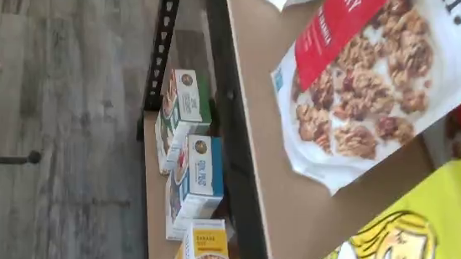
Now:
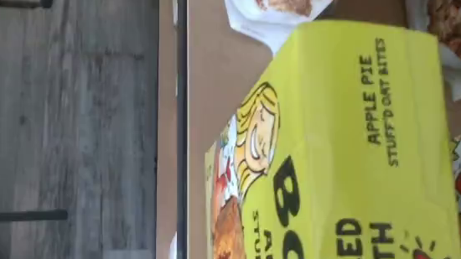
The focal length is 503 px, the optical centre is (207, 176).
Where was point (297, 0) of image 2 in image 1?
[363, 147]
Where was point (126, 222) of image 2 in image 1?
out of view
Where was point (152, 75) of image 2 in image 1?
[139, 221]
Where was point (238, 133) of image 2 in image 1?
[359, 257]
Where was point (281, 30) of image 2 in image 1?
[343, 171]
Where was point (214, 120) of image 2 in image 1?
[293, 251]
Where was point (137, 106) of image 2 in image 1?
[125, 252]
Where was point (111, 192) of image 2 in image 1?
out of view
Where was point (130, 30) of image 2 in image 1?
[115, 180]
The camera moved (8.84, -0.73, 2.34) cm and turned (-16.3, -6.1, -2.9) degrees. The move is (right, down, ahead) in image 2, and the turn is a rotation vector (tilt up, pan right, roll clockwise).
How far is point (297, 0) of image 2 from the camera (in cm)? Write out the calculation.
In image 1: (363, 147)
Lens distortion: small
Without the rotation = (363, 147) rotated by (16.3, 6.1, 2.9) degrees = (441, 3)
Parallax in x = 441 - 297 = 144 px
Pixels from centre = 441 - 207 = 234 px
Depth = (focal length * move right - pixels from centre * move ahead) / parallax = (503 * 8.84 - 234 * 2.34) / 144 = (4446.52 - 547.56) / 144 = 3898.96 / 144 = 27.1 cm
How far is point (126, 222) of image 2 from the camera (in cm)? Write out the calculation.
In image 1: out of view, so can't triangulate
Depth by eye: about 99.8 cm
